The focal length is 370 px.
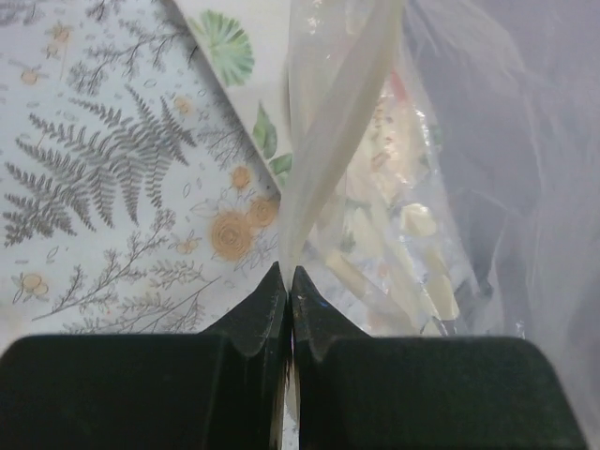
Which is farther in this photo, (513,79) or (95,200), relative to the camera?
(513,79)

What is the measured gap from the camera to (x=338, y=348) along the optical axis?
3.4cm

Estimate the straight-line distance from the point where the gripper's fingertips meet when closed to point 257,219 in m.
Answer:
0.209

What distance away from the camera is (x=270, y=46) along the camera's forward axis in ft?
1.215

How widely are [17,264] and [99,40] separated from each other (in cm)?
17.6

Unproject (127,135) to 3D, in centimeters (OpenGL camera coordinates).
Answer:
(-12.9, 7.3, -28.7)

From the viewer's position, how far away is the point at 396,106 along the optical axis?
482mm

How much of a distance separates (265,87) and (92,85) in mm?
156

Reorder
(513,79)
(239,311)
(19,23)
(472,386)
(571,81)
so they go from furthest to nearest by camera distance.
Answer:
(513,79), (571,81), (19,23), (239,311), (472,386)

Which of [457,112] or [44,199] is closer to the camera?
[44,199]

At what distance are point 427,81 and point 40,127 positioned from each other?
475mm

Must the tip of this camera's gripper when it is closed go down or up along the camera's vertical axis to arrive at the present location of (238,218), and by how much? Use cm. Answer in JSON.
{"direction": "up", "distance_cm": 2.7}

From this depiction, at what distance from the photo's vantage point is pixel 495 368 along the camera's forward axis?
0.105ft

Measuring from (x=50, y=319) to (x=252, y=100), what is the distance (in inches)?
9.74

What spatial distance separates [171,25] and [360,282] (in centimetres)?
31.5

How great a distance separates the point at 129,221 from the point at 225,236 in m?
0.083

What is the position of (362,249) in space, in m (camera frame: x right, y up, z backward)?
(0.079, -0.024, -0.418)

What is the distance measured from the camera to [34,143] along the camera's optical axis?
0.815ft

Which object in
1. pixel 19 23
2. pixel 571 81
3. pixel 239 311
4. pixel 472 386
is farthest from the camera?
pixel 571 81

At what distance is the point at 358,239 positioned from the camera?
417 mm

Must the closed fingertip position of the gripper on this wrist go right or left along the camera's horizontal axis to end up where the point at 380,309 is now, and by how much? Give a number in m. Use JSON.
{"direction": "right", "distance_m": 0.105}

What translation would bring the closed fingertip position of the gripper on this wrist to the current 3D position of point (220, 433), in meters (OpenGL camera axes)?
(-0.005, 0.000, 0.117)

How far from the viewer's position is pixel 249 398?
0.164ft

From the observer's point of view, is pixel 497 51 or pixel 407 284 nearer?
pixel 407 284

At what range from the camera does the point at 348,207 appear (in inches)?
16.24

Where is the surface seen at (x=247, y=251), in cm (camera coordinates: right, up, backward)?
(-4.3, -2.2, -34.5)

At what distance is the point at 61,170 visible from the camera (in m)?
0.257
